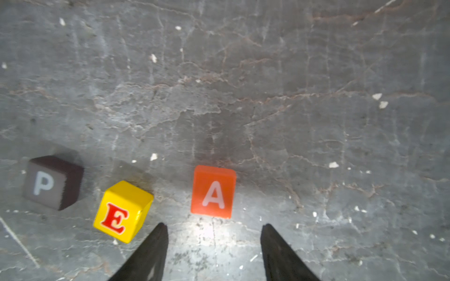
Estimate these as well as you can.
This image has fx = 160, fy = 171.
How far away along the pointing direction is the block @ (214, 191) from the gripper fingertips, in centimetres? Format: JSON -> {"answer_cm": 1.6}
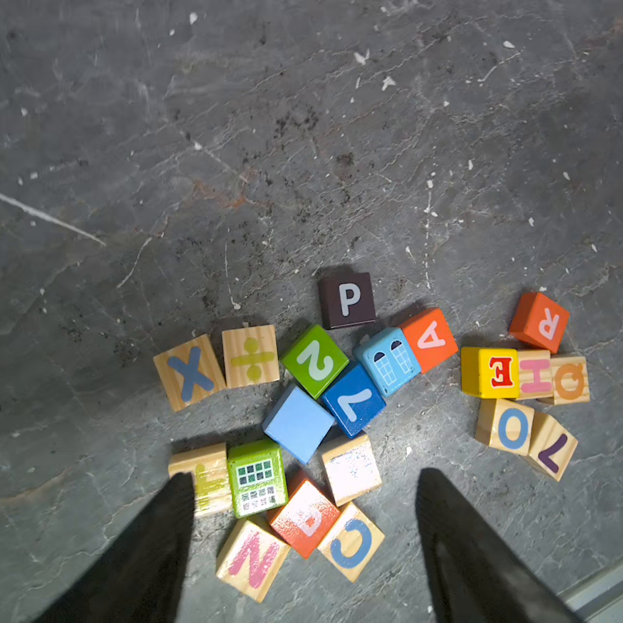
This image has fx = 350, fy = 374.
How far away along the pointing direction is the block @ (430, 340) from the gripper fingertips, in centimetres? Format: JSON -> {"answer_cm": 12.1}
